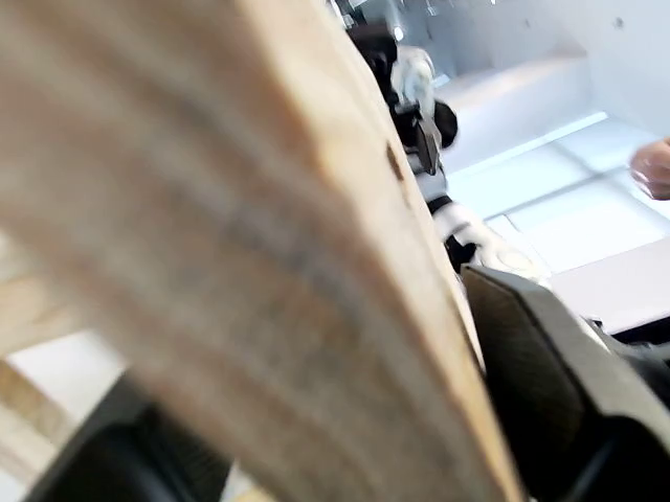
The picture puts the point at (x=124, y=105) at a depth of 5 cm.
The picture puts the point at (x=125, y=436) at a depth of 5 cm.
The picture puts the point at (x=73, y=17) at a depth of 5 cm.
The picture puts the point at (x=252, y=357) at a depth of 5 cm.
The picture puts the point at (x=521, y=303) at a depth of 6 cm.
